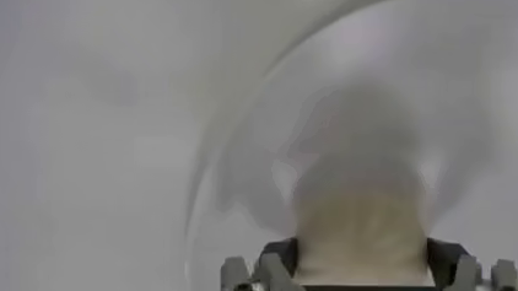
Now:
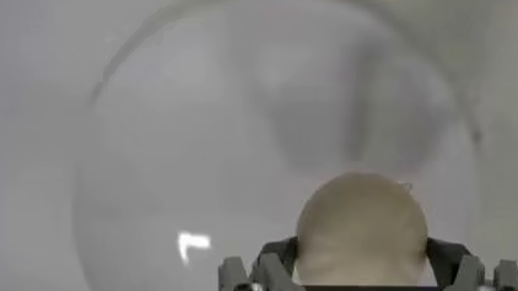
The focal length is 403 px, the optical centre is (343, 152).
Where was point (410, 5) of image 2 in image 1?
out of view
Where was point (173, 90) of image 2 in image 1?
[301, 154]
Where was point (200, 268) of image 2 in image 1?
out of view
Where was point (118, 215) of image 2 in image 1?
out of view
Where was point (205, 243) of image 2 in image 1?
out of view
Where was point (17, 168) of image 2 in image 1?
[117, 272]
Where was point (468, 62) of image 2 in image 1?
out of view
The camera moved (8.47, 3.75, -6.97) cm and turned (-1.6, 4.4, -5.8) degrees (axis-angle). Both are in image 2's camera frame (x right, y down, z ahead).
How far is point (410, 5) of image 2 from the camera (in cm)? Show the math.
Match in image 1: out of view, so can't triangulate
Depth by eye ≈ 33.6 cm
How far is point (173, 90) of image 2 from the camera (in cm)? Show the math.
Match in image 1: (301, 154)
Lens distortion: small
Corrected for the turn = (301, 154) rotated by (1.6, -4.4, 5.8) degrees = (270, 137)
Shift in x = 270 − 173 = 97 px
Pixels from centre = 270 − 343 = -73 px
Depth = (focal length × move right − pixels from centre × move ahead) / shift = (403 × 8.47 − (-73) × (-6.97)) / 97 = (3413.41 − 508.81) / 97 = 2904.6 / 97 = 29.9 cm
